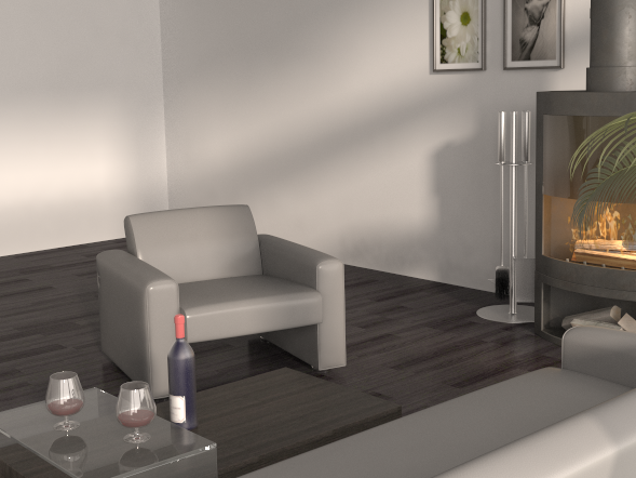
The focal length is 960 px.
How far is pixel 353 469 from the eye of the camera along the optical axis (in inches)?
91.5

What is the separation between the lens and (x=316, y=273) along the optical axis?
14.1ft

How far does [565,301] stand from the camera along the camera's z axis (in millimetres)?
5076

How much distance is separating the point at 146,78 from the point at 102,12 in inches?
27.0

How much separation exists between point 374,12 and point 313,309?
284cm

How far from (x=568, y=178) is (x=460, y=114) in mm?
1453

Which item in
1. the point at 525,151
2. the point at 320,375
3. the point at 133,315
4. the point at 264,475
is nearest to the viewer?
the point at 264,475

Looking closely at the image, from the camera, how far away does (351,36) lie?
655 cm

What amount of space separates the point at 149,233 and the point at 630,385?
2.44 m

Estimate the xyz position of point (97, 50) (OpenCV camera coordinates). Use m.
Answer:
(-1.84, -1.57, 7.86)

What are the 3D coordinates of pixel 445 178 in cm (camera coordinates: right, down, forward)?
(80, -38, 611)

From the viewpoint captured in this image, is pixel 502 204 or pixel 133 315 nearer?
pixel 133 315

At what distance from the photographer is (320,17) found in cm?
675

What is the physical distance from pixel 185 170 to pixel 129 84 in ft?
2.87

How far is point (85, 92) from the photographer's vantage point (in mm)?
7823

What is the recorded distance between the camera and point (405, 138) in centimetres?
631

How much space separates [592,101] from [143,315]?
2.26m

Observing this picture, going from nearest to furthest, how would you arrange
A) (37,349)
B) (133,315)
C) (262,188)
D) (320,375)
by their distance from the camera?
(133,315)
(320,375)
(37,349)
(262,188)

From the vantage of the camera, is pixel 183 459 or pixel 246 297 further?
pixel 246 297

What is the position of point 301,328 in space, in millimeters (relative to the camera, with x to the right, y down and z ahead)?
(-77, 414, 4476)

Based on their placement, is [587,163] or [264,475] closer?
[264,475]

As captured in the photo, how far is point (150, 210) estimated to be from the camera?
8390 mm

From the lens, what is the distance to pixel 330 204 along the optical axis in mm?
6929
